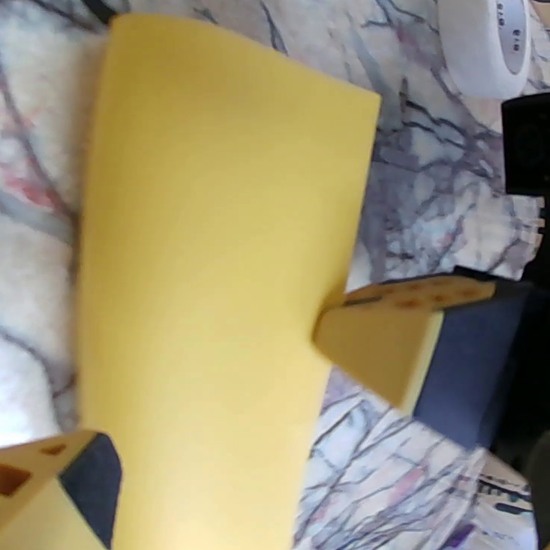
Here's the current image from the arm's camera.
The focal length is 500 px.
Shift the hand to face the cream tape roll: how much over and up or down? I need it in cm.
To line the gripper up with the cream tape roll, it should move 11.8 cm right and 6.0 cm up.
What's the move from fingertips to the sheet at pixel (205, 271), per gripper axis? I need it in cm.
To land the fingertips on the sheet, translate the gripper 2.5 cm left, 0.8 cm up and 5.4 cm forward.
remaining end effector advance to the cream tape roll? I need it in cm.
For the fingertips to be even with the cream tape roll, the arm must advance 24.6 cm.
